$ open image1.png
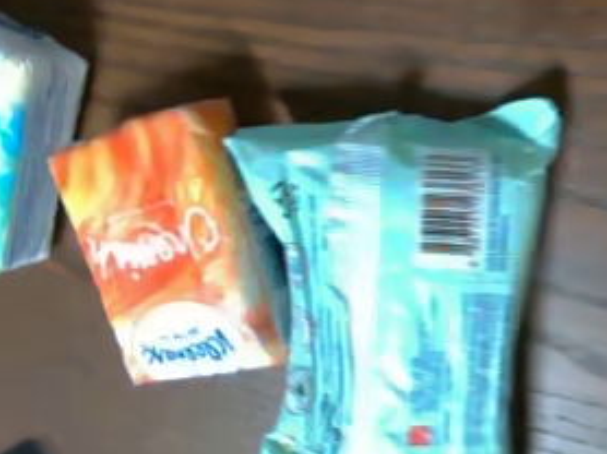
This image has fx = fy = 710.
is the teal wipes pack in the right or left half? Right
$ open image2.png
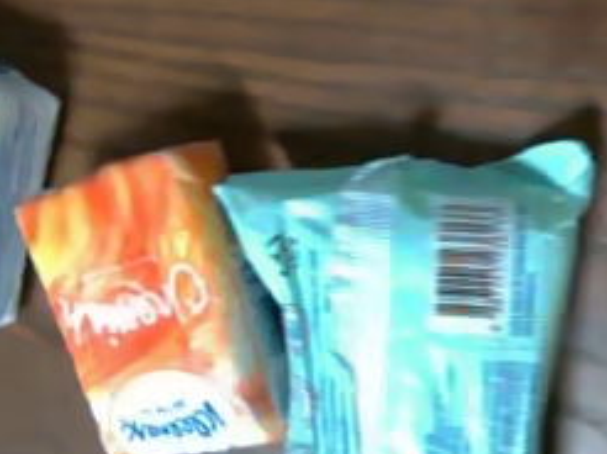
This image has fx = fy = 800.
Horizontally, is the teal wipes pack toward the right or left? Right
